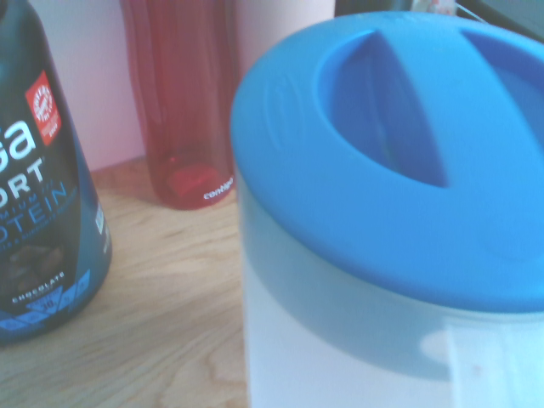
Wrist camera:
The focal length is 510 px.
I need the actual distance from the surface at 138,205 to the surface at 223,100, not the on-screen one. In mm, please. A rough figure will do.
Approximately 121 millimetres.
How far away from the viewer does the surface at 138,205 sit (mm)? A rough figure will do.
It's roughly 443 millimetres from the lens.
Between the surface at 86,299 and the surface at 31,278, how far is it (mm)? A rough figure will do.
It comes to 56 millimetres.
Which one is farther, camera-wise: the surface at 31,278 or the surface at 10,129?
My answer is the surface at 31,278.
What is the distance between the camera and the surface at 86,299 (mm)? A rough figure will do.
Around 365 millimetres.
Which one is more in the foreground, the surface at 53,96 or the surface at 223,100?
Closer: the surface at 53,96
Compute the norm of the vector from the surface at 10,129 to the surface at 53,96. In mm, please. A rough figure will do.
Around 36 millimetres.
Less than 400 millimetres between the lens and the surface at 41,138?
Yes
